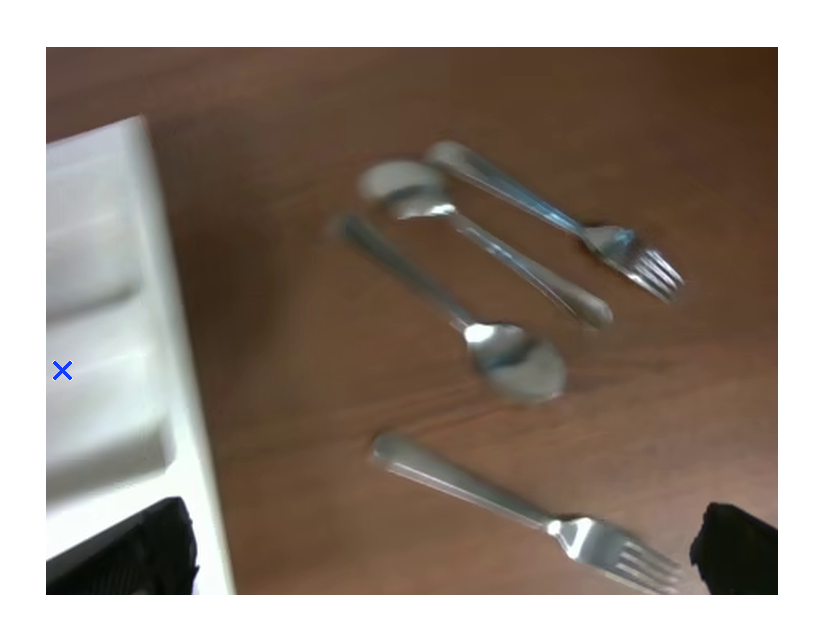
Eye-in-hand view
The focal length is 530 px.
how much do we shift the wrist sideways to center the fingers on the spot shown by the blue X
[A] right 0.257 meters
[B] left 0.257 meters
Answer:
B
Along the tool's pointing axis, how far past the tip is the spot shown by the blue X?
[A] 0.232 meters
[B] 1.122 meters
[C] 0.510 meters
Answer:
A
